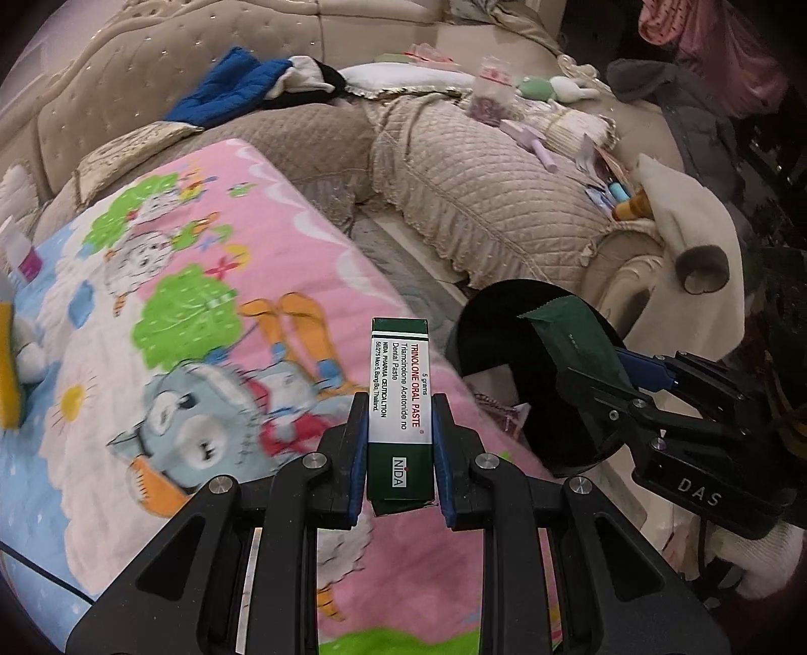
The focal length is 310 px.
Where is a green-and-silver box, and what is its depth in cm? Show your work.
Pixel: (399, 449)
Endpoints: (369, 415), (430, 415)
Size in the image = 430 − 369 = 61 px
Actual size ≈ 2.1 cm
Distance from the camera = focal length × actual size ÷ size in the image = 310 × 2.1 ÷ 61 = 10.7 cm
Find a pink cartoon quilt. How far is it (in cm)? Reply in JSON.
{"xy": [200, 312], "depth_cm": 19.0}
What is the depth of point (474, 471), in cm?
7.4
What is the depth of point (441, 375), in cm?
19.5
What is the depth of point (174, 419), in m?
0.15
